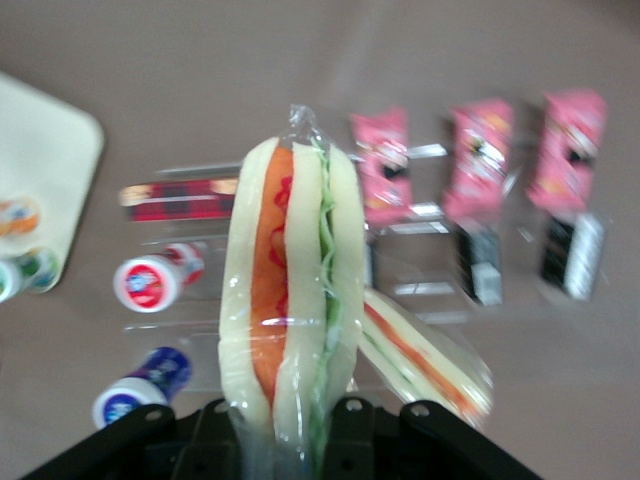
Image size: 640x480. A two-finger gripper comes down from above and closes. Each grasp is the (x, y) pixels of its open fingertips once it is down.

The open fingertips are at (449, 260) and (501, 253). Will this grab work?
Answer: Yes

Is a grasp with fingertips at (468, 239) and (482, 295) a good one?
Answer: No

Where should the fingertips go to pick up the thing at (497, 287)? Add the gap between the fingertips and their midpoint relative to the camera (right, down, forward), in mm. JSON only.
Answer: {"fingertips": [[441, 263], [509, 252]], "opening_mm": 70, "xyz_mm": [157, 18, 400]}

